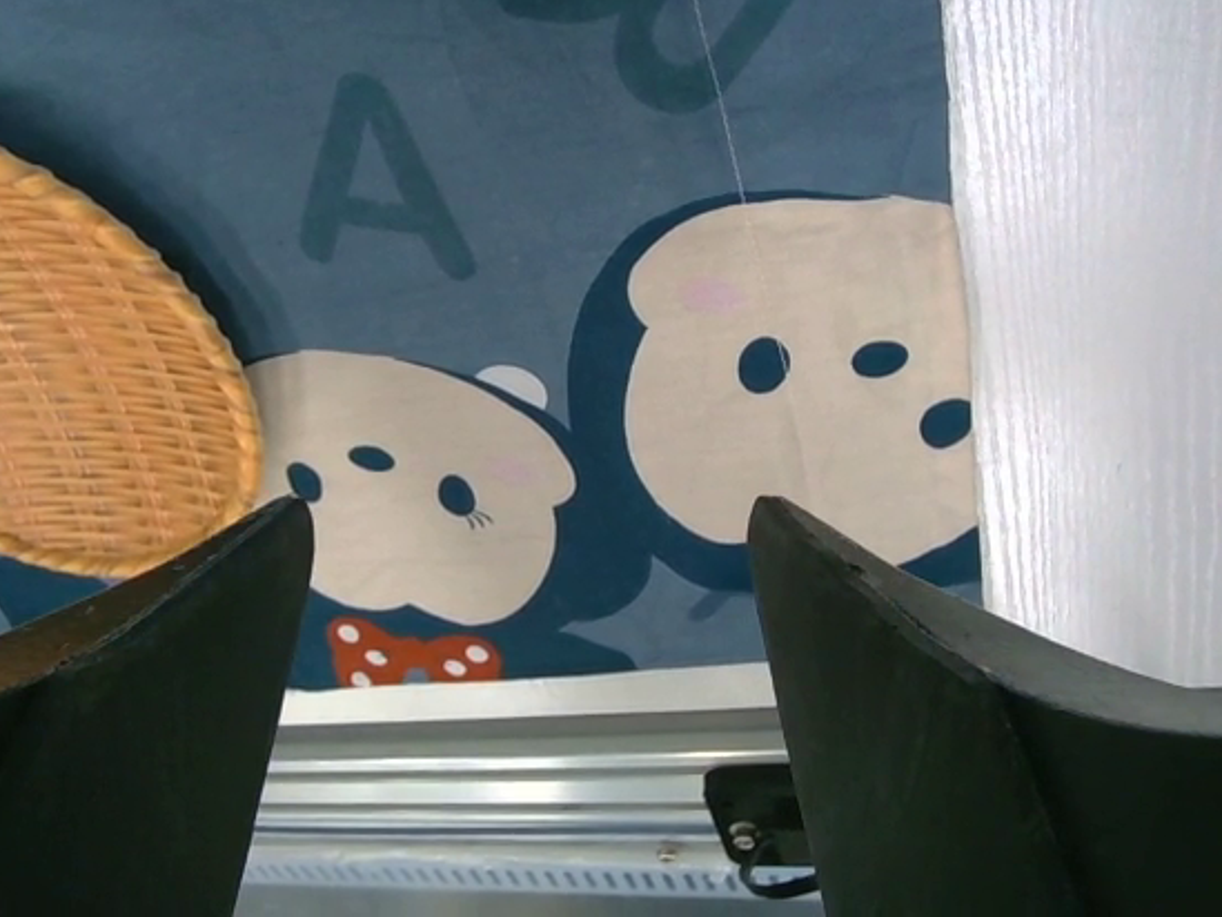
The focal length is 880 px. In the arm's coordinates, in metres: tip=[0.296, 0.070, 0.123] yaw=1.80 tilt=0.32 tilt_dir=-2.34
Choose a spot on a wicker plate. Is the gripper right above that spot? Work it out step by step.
Wicker plate: at (16, 361)
Spot straight below the gripper: (601, 244)
Offset right in the picture ≈ -0.195 m
Offset up in the picture ≈ -0.060 m
Picture right, in the arm's axes = (cos(yaw), sin(yaw)) = (cos(1.80), sin(1.80)) = (-0.227, 0.974)
Picture up, in the arm's axes = (-sin(yaw), cos(yaw)) = (-0.974, -0.227)
Move = offset right × picture right + offset up × picture up = -0.195 × (-0.227, 0.974) + (-0.060) × (-0.974, -0.227) = (0.103, -0.176) m
Target = tip + move = (0.296, 0.070) + (0.103, -0.176) = (0.399, -0.106) m
Length of the move = √(0.103² + (-0.176)²) = 0.204 m
Lined up (within 0.02 m)? 0.204 ≥ 0.02, so no
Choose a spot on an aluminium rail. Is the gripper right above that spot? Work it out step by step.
Aluminium rail: at (506, 784)
Spot straight below the gripper: (601, 244)
Offset right in the picture ≈ -0.032 m
Offset up in the picture ≈ -0.294 m
Picture right, in the arm's axes = (cos(yaw), sin(yaw)) = (cos(1.80), sin(1.80)) = (-0.227, 0.974)
Picture up, in the arm's axes = (-sin(yaw), cos(yaw)) = (-0.974, -0.227)
Move = offset right × picture right + offset up × picture up = -0.032 × (-0.227, 0.974) + (-0.294) × (-0.974, -0.227) = (0.294, 0.036) m
Target = tip + move = (0.296, 0.070) + (0.294, 0.036) = (0.590, 0.106) m
Length of the move = √(0.294² + 0.036²) = 0.296 m
Lined up (within 0.02 m)? 0.296 ≥ 0.02, so no
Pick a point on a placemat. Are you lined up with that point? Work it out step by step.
Placemat: at (506, 72)
Spot straight below the gripper: (601, 244)
Offset right in the picture ≈ -0.024 m
Offset up in the picture ≈ 0.045 m
Picture right, in the arm's axes = (cos(yaw), sin(yaw)) = (cos(1.80), sin(1.80)) = (-0.227, 0.974)
Picture up, in the arm's axes = (-sin(yaw), cos(yaw)) = (-0.974, -0.227)
Move = offset right × picture right + offset up × picture up = -0.024 × (-0.227, 0.974) + 0.045 × (-0.974, -0.227) = (-0.038, -0.034) m
Target = tip + move = (0.296, 0.070) + (-0.038, -0.034) = (0.258, 0.036) m
Length of the move = √((-0.038)² + (-0.034)²) = 0.051 m
Lined up (within 0.02 m)? 0.051 ≥ 0.02, so no
